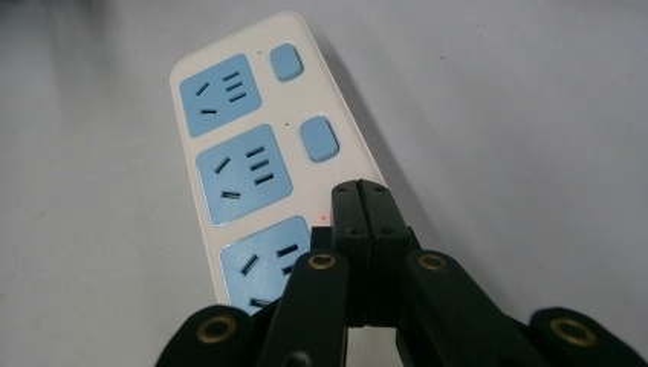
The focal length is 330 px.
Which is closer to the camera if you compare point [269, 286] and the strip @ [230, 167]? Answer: point [269, 286]
